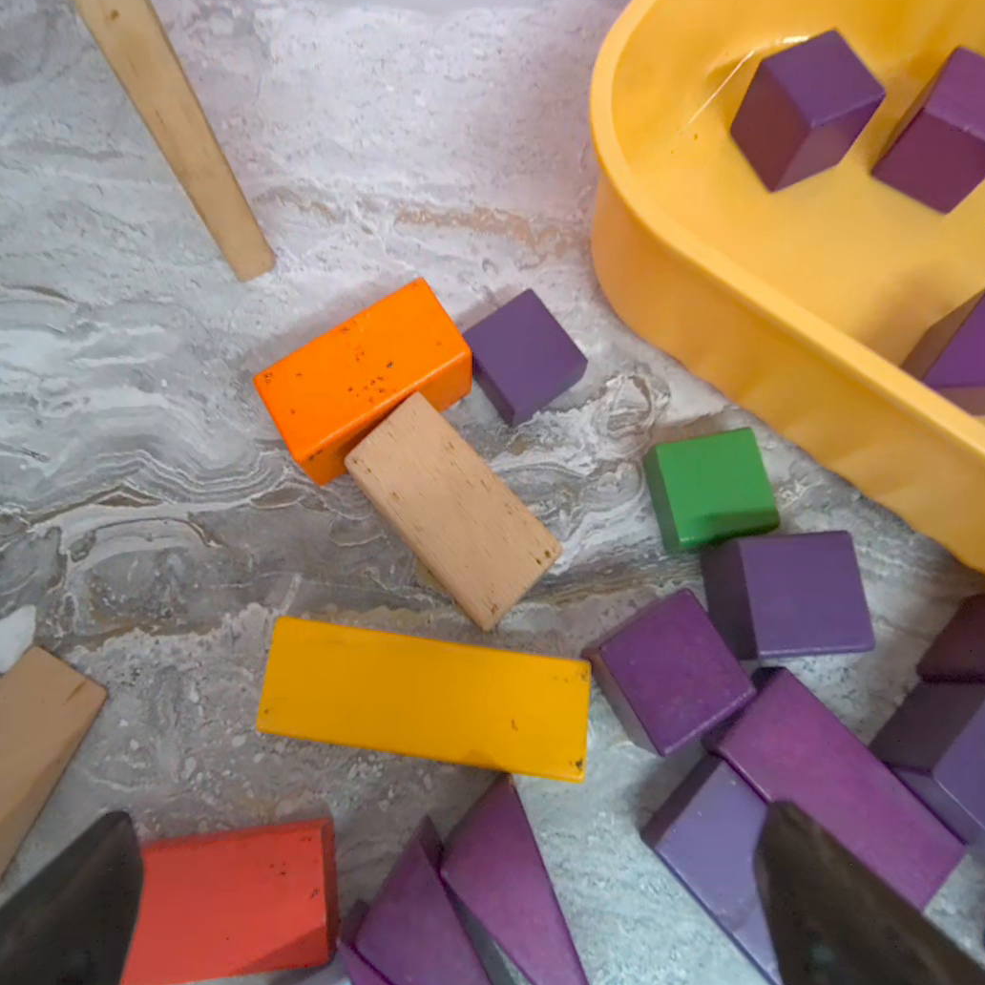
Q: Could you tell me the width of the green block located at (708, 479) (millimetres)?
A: Probably around 33mm.
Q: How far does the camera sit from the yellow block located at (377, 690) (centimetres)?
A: About 18cm.
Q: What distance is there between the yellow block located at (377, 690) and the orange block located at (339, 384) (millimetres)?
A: The distance is about 82mm.
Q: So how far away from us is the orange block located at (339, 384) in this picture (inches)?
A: The camera is 7in from the orange block located at (339, 384).
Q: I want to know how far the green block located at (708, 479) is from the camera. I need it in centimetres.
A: 19cm from the camera.
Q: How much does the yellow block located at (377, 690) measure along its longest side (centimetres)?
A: Looks like 9cm.
